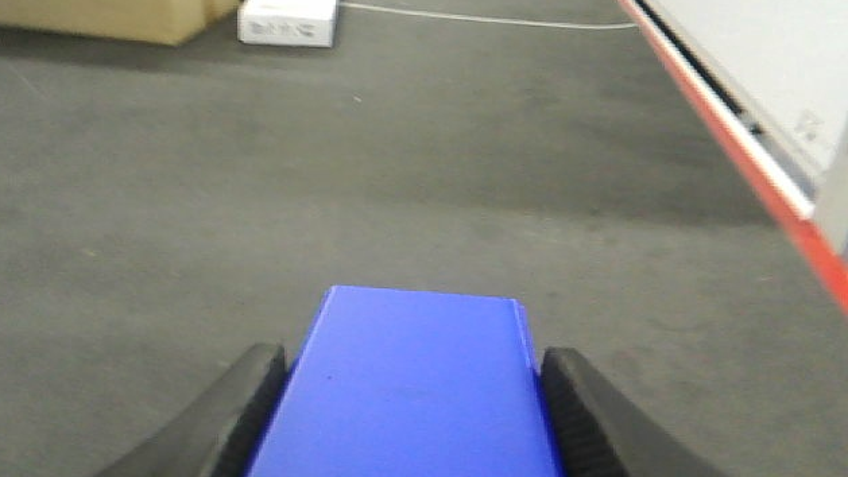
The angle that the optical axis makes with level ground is 33°.
